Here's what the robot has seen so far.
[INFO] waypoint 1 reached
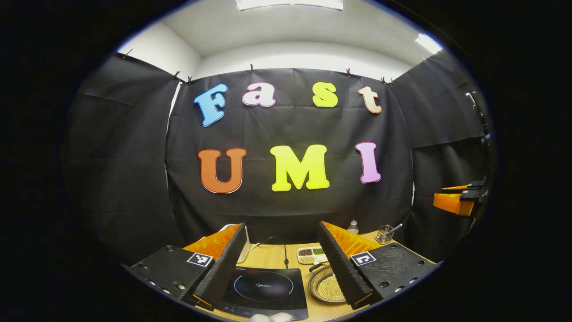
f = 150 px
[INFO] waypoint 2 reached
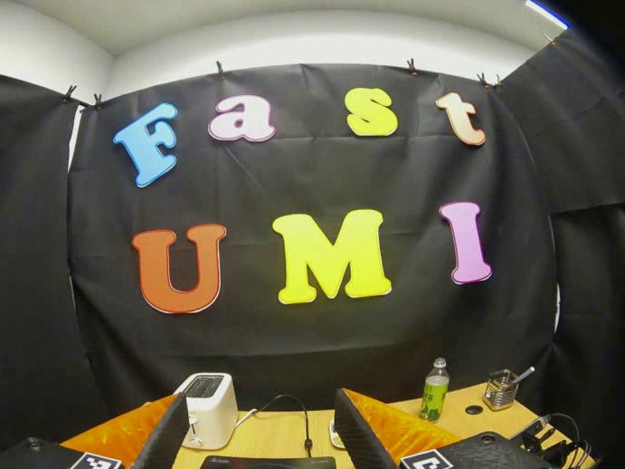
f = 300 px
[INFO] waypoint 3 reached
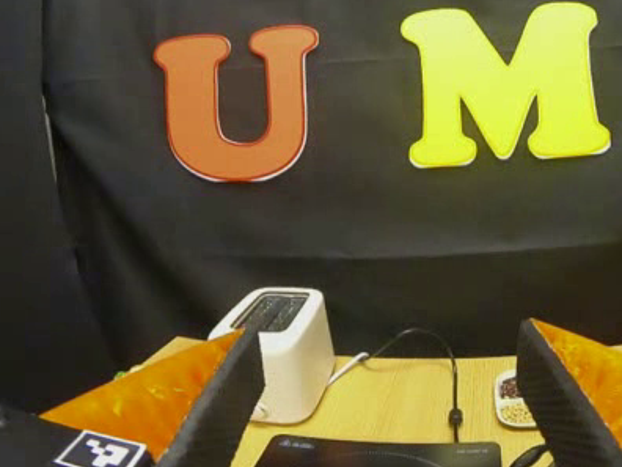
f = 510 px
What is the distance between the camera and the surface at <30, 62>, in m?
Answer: 0.814 m.
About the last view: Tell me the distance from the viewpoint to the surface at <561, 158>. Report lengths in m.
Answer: 0.706 m.
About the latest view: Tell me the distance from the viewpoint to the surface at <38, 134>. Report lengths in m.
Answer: 0.853 m.
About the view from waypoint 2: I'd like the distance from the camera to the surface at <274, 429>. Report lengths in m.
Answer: 0.561 m.
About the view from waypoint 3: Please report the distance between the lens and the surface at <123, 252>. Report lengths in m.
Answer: 0.950 m.
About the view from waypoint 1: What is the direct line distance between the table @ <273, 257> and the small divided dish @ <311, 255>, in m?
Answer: 0.182 m.
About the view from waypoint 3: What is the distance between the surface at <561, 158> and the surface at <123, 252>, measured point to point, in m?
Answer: 0.817 m.
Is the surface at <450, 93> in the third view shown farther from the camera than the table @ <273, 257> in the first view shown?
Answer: Yes.
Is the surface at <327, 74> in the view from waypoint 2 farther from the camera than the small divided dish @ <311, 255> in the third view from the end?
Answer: Yes.
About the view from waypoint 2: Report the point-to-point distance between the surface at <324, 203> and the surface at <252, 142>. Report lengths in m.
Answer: 0.309 m.
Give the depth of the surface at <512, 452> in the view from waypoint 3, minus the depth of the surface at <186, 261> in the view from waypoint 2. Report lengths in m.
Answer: -0.258 m.
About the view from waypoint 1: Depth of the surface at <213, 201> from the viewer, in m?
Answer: 0.738 m.
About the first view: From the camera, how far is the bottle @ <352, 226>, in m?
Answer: 0.521 m.
